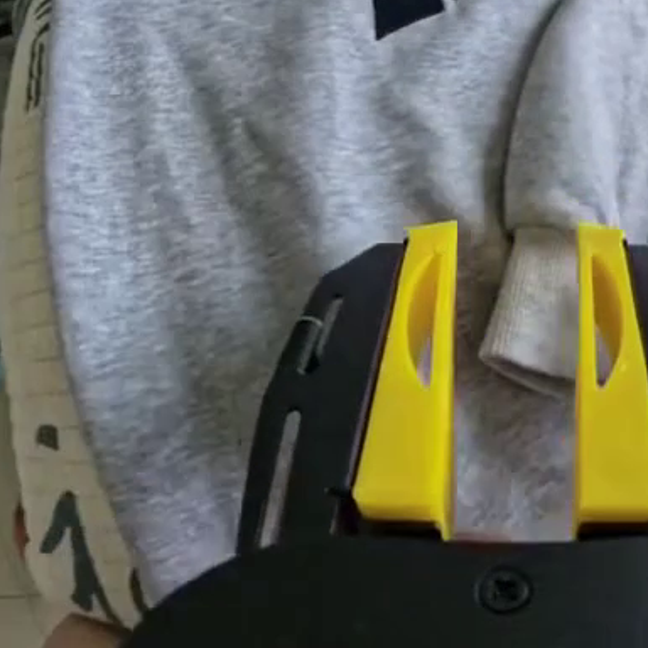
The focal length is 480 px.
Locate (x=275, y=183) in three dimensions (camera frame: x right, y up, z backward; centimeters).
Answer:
(-2.2, 5.7, -19.9)

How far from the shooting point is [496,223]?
0.213 m

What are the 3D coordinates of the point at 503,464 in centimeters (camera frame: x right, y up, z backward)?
(7.6, -6.6, -20.3)

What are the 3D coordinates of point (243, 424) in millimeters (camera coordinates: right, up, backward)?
(-32, -39, -191)

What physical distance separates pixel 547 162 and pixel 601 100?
88 mm

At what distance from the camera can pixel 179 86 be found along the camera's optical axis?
209 millimetres

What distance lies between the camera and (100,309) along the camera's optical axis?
18.8 cm

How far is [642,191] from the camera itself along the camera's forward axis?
0.240 metres

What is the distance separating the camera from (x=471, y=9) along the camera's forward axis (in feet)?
0.744

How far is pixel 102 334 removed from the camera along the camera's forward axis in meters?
0.186

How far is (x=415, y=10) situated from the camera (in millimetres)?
221

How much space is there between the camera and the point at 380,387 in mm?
85

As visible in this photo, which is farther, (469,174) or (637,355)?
(469,174)

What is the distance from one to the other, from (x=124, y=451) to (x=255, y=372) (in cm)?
6.1

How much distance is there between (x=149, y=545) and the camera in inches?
7.03

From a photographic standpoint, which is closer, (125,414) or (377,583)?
(377,583)

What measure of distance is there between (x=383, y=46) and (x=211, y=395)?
18.3 centimetres

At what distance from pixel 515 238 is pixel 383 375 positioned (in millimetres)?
153

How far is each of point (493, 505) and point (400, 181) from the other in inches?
6.02

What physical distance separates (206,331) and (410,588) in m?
0.152

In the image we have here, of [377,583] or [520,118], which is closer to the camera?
[377,583]
